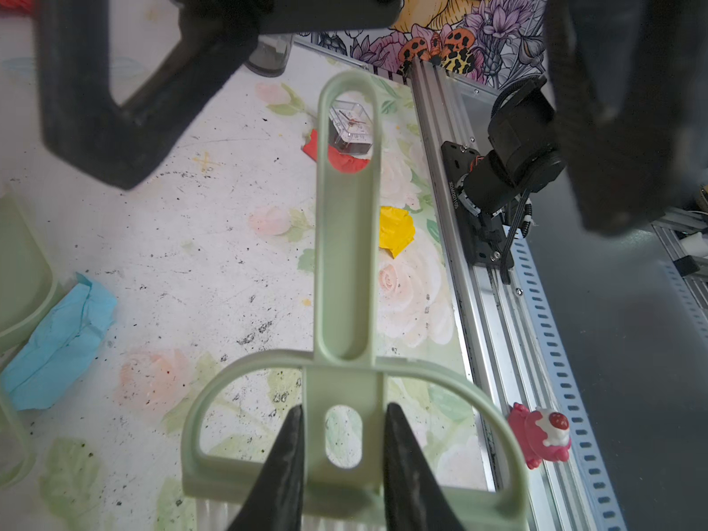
Query: In this picture, how far from the camera is the blue scrap at (59,340)?
Result: Around 19.3 centimeters.
Query: In this picture, how far from the camera is the spot at (485,226)?
Result: Around 39.9 centimeters.
Query: In this picture, how far from the camera is the pale green brush at (345,257)?
Result: Around 8.7 centimeters.
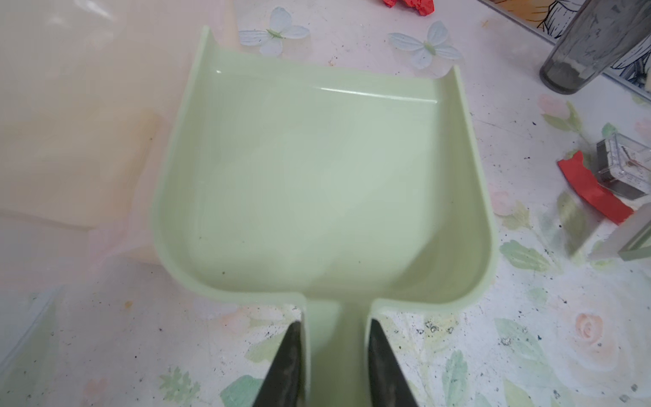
Query: In this picture, how far from the camera is the spot at (453,184)?
Result: Around 12.7 centimeters.
Query: In this picture, how far from the camera is the pale green dustpan at (321,177)?
Result: Around 13.6 centimeters.
Query: In this picture, how far from the camera is the spot at (507,207)?
Result: Around 32.4 centimeters.
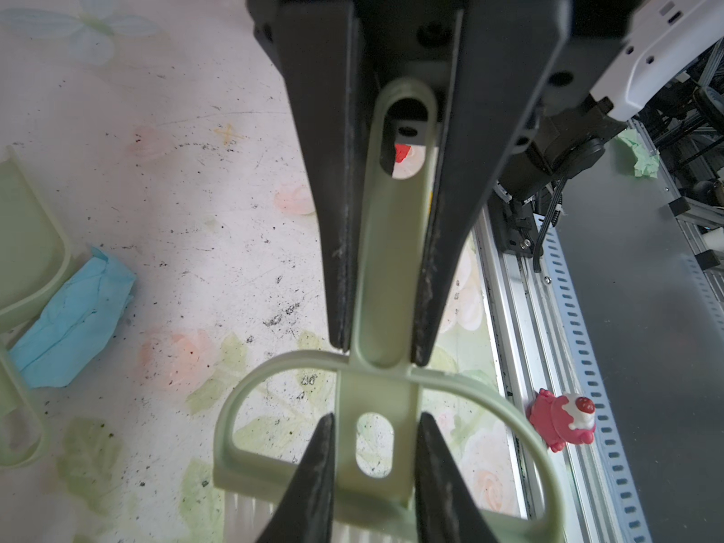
Query: In this picture, how far from the camera is the spot at (640,460)?
Result: Around 32.4 centimeters.
Query: In this picture, how far from the camera is the brush at (379,306)?
Result: Around 8.5 centimeters.
Query: In this picture, how far from the camera is the spot at (388,32)?
Result: Around 6.8 centimeters.
